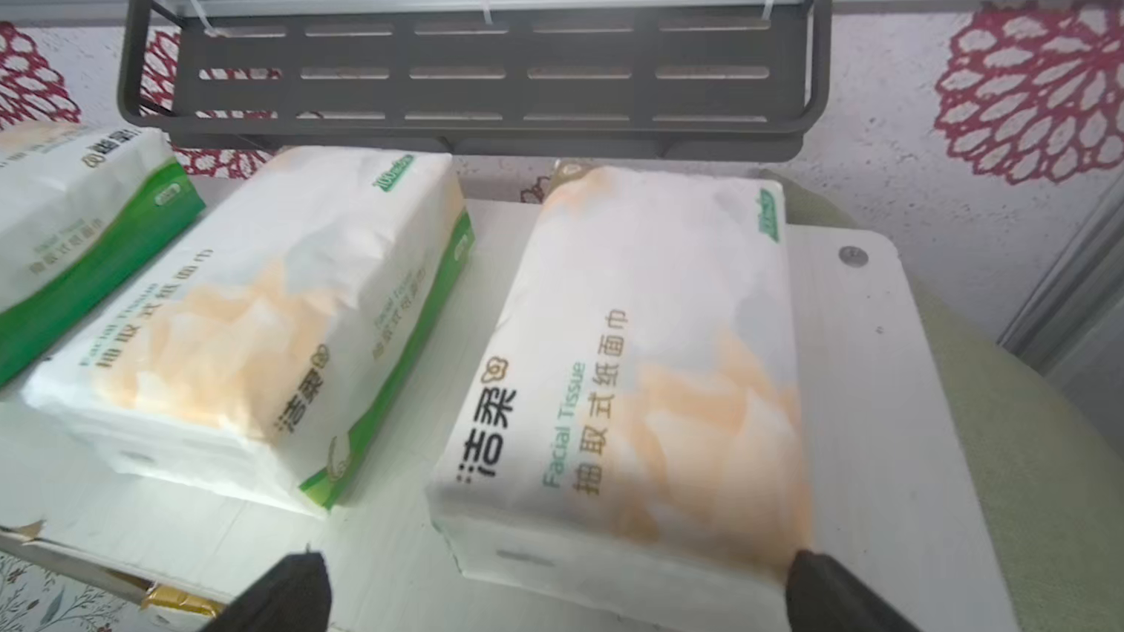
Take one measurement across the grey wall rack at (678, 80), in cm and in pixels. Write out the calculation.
True size ≈ 48.1 cm
Opposite edges: (119, 77), (830, 43)
Size in the image = √((830 - 119)² + (77 - 43)²) = 712 px
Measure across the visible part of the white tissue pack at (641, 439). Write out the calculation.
True size ≈ 14.2 cm
Opposite edges: (597, 607), (711, 177)
Size in the image = √((711 - 597)² + (607 - 177)²) = 445 px
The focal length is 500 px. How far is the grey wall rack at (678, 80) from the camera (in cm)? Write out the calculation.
Depth = focal length × true size / size in the image = 500 × 48.1 / 712 = 33.8 cm
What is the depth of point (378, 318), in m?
0.18
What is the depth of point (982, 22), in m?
0.35
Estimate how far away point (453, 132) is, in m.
0.33
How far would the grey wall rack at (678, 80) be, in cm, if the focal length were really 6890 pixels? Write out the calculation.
Depth = focal length × true size / size in the image = 6890 × 48.1 / 712 = 465.5 cm
